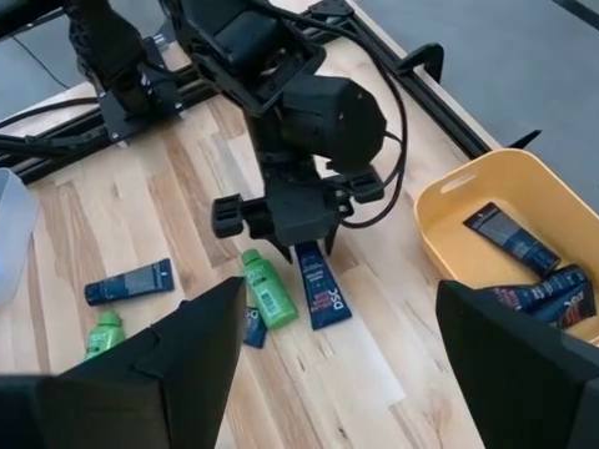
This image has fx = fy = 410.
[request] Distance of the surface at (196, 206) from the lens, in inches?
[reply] Roughly 22.3 inches from the viewpoint.
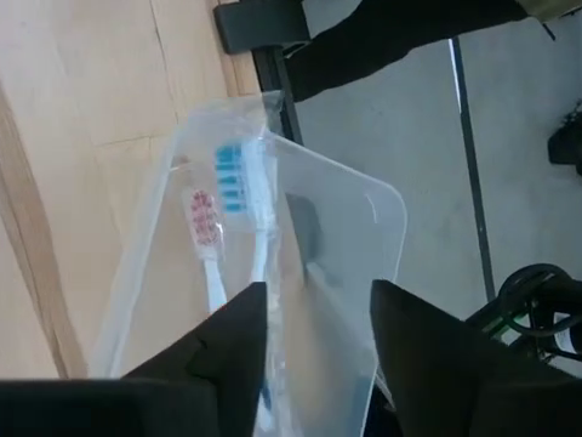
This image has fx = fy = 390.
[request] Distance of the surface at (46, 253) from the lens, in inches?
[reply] Roughly 6.8 inches from the viewpoint.
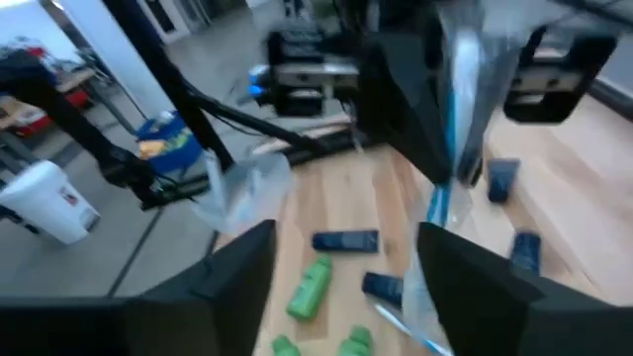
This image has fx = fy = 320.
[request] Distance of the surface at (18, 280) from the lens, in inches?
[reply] Roughly 100.2 inches from the viewpoint.
